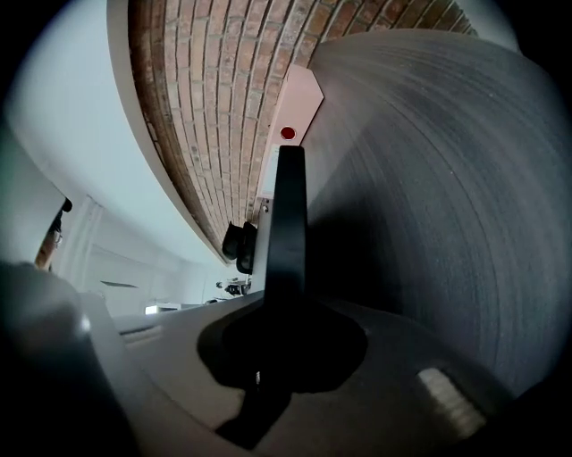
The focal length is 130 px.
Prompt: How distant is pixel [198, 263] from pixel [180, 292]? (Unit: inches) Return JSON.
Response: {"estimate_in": 41.7}

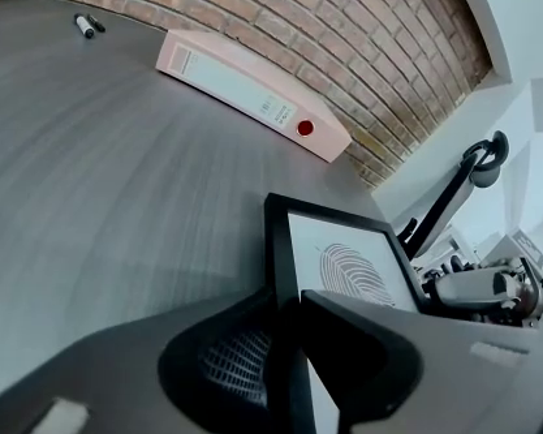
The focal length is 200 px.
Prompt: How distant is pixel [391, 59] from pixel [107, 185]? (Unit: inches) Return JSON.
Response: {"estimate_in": 30.2}

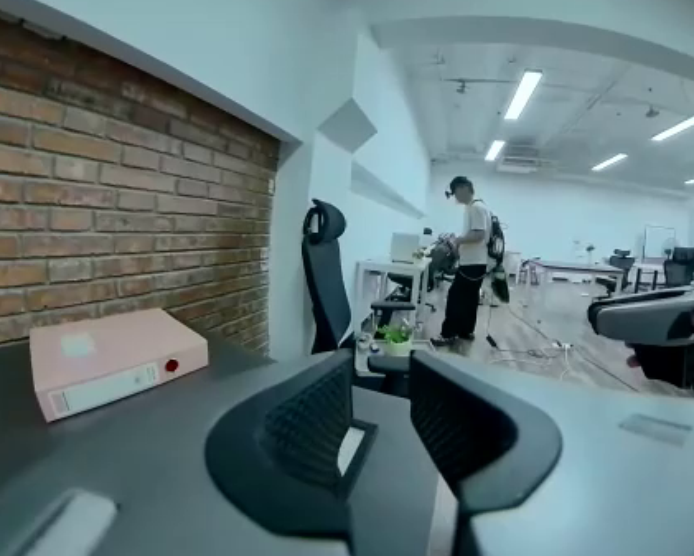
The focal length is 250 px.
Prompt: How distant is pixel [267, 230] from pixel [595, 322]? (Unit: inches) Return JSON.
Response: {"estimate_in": 44.9}

